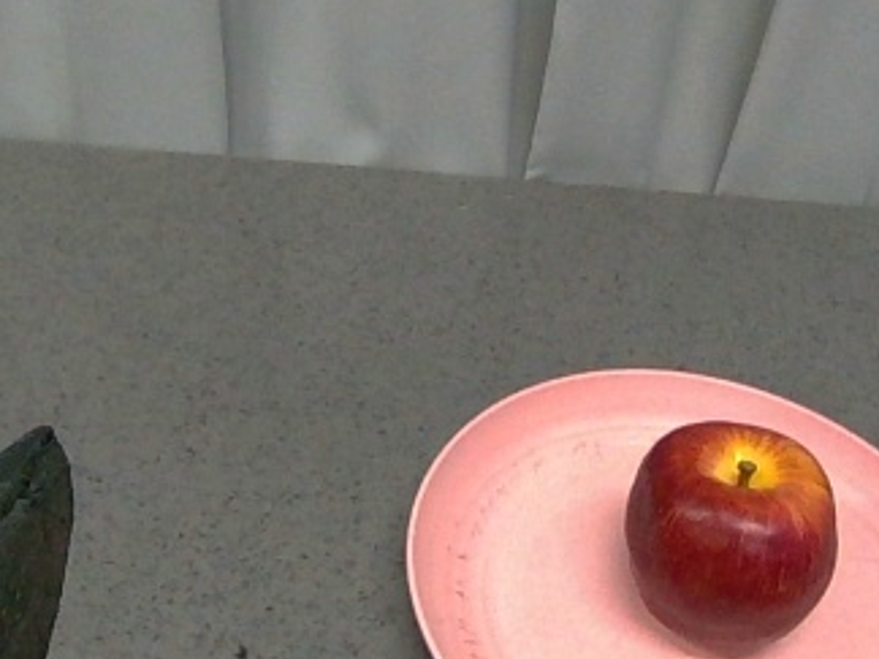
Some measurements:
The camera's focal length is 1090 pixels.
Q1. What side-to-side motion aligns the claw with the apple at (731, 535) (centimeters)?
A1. About 10.2 cm to the right.

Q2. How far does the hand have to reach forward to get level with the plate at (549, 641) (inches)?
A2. Close to 8.2 in.

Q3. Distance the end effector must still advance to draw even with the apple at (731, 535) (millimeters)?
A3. Around 201 mm to go.

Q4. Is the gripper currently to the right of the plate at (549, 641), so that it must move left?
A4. Nope

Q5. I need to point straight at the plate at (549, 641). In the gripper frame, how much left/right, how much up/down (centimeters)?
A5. You'd move 4.3 cm to the right and 26.5 cm down.

